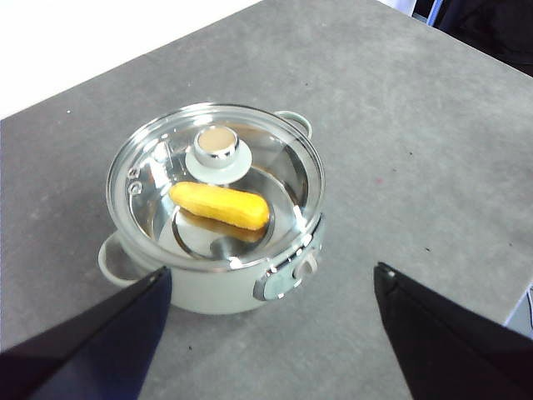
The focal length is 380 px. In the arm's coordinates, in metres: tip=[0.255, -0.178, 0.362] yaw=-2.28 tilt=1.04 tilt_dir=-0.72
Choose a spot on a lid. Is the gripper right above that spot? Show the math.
Lid: at (218, 143)
Spot straight below the gripper: below the picture
Error right in the picture ~ -0.052 m
Error up in the picture ~ 0.220 m
Picture right, in the arm's axes = (cos(yaw), sin(yaw)) = (cos(-2.28), sin(-2.28)) = (-0.651, -0.759)
Picture up, in the arm's axes = (-sin(yaw), cos(yaw)) = (0.759, -0.651)
Move = error right * picture right + error up * picture up = -0.052 * (-0.651, -0.759) + 0.220 * (0.759, -0.651) = (0.201, -0.104) m
Goal = tip + move = (0.255, -0.178) + (0.201, -0.104) = (0.456, -0.282) m
Length of the move = sqrt(0.201**2 + (-0.104)**2) = 0.226 m
Lined up (within 0.02 m)? 0.226 >= 0.02, so no
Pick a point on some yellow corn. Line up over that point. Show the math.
Yellow corn: at (221, 206)
Spot straight below the gripper: below the picture
Error right in the picture ~ -0.061 m
Error up in the picture ~ 0.229 m
Picture right, in the arm's axes = (cos(yaw), sin(yaw)) = (cos(-2.28), sin(-2.28)) = (-0.651, -0.759)
Picture up, in the arm's axes = (-sin(yaw), cos(yaw)) = (0.759, -0.651)
Move = error right * picture right + error up * picture up = -0.061 * (-0.651, -0.759) + 0.229 * (0.759, -0.651) = (0.214, -0.103) m
Goal = tip + move = (0.255, -0.178) + (0.214, -0.103) = (0.469, -0.281) m
Length of the move = sqrt(0.214**2 + (-0.103)**2) = 0.237 m
Lined up before moving (within 0.02 m)? 0.237 >= 0.02, so no
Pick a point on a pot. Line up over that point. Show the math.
Pot: at (217, 284)
Spot straight below the gripper: below the picture
Error right in the picture ~ -0.051 m
Error up in the picture ~ 0.110 m
Picture right, in the arm's axes = (cos(yaw), sin(yaw)) = (cos(-2.28), sin(-2.28)) = (-0.651, -0.759)
Picture up, in the arm's axes = (-sin(yaw), cos(yaw)) = (0.759, -0.651)
Move = error right * picture right + error up * picture up = -0.051 * (-0.651, -0.759) + 0.110 * (0.759, -0.651) = (0.117, -0.033) m
Goal = tip + move = (0.255, -0.178) + (0.117, -0.033) = (0.372, -0.211) m
Length of the move = sqrt(0.117**2 + (-0.033)**2) = 0.122 m
Lined up before moving (within 0.02 m)? 0.122 >= 0.02, so no
